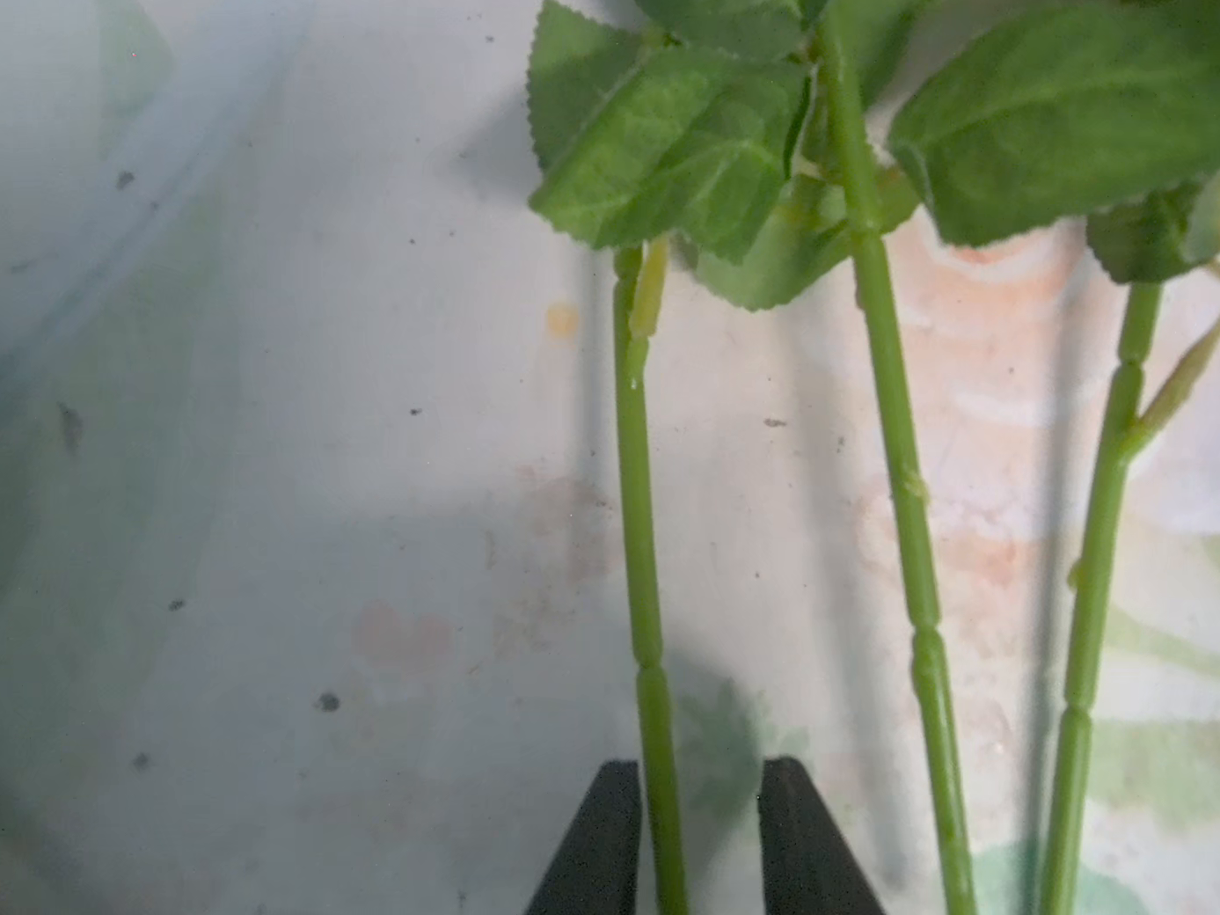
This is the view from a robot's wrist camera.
Would the big leaf located at <678, 157> go between two walls 50 mm apart? Yes or no? Yes.
Quick one: depth of the big leaf located at <678, 157>? Answer in millimetres. Roughly 80 mm.
